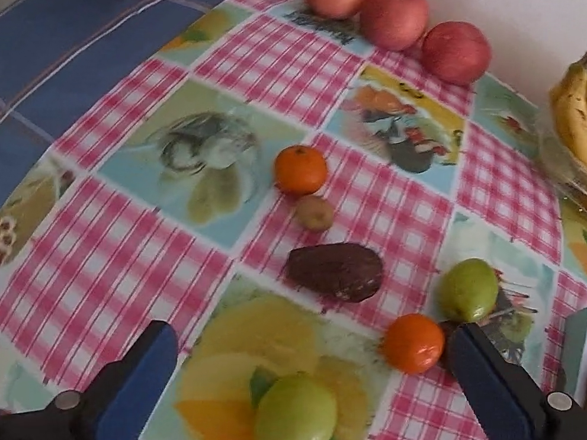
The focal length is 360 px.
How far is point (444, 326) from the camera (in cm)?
21.4
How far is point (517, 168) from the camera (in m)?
0.33
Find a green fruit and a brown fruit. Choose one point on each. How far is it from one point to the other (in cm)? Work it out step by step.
Green fruit: pixel (297, 414), depth ≈ 15.5 cm
Brown fruit: pixel (313, 211), depth ≈ 22.7 cm
Offset across the image ≈ 9.8 cm
Depth offset = 22.7 - 15.5 = 7.2 cm
Straight-line distance = √(offset across the image² + depth offset²) = √(9.8² + 7.2²) = 12.2 cm
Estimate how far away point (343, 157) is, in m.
0.28
